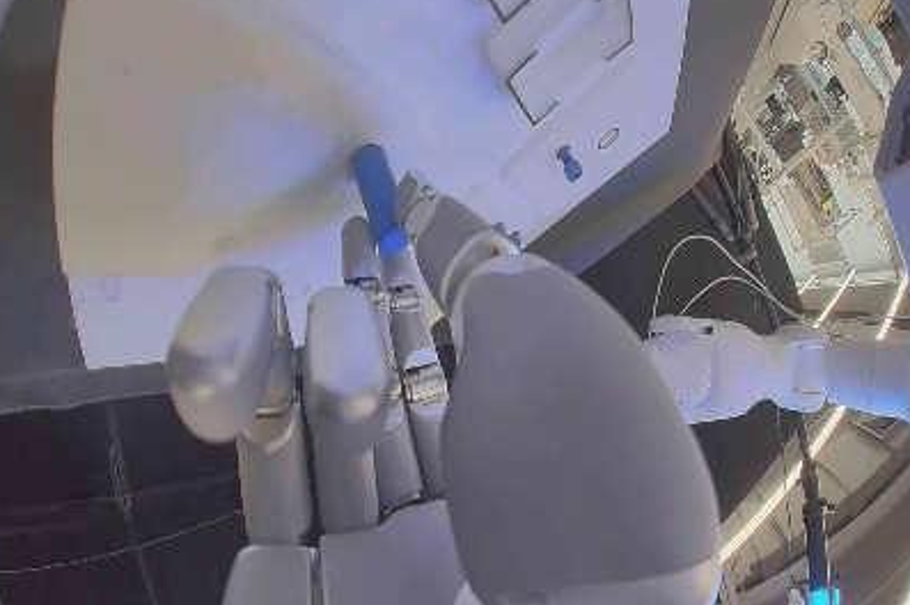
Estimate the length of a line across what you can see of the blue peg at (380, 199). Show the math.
Actual size: about 4.3 cm
Edges: (364, 148), (397, 253)
Size in the image = sqrt((397 - 364)^2 + (253 - 148)^2) = 110 px
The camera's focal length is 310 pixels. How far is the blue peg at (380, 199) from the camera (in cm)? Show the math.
Depth = focal length * actual size / size in the image = 310 * 4.3 / 110 = 12.1 cm
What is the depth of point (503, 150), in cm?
19.1
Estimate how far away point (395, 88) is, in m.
0.12
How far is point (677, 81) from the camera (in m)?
0.21
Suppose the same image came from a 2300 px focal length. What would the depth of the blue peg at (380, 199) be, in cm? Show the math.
Depth = focal length * actual size / size in the image = 2300 * 4.3 / 110 = 89.9 cm
